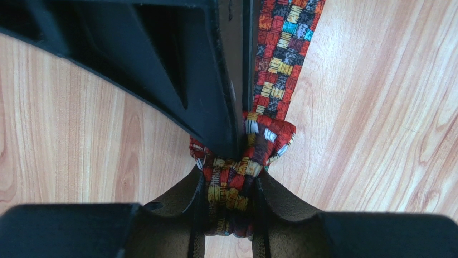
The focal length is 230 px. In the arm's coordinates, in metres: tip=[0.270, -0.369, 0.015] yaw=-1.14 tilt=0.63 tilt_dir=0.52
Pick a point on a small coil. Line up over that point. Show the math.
Small coil: at (237, 177)
Spot straight below the gripper: (231, 160)
Error right in the picture ≈ 0.005 m
Error up in the picture ≈ 0.009 m, ignoring height (the point only appears below the landing spot because of the viewpoint)
Picture right, in the arm's axes = (cos(yaw), sin(yaw)) = (cos(-1.14), sin(-1.14)) = (0.418, -0.909)
Picture up, in the arm's axes = (-sin(yaw), cos(yaw)) = (0.909, 0.418)
Move = error right * picture right + error up * picture up = 0.005 * (0.418, -0.909) + 0.009 * (0.909, 0.418) = (0.010, -0.001) m
New position = tip + move = (0.270, -0.369) + (0.010, -0.001) = (0.280, -0.370) m
Distance to move = sqrt(0.010^2 + (-0.001)^2) = 0.010 m
Already lined up (within 0.02 m)? 0.010 < 0.02, so yes
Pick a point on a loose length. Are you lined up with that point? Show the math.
Loose length: at (279, 48)
Spot straight below the gripper: (231, 160)
Error right in the picture ≈ 0.024 m
Error up in the picture ≈ 0.067 m
Picture right, in the arm's axes = (cos(yaw), sin(yaw)) = (cos(-1.14), sin(-1.14)) = (0.418, -0.909)
Picture up, in the arm's axes = (-sin(yaw), cos(yaw)) = (0.909, 0.418)
Move = error right * picture right + error up * picture up = 0.024 * (0.418, -0.909) + 0.067 * (0.909, 0.418) = (0.071, 0.006) m
New position = tip + move = (0.270, -0.369) + (0.071, 0.006) = (0.341, -0.363) m
Distance to move = sqrt(0.071^2 + 0.006^2) = 0.071 m
Lined up (within 0.02 m)? 0.071 >= 0.02, so no
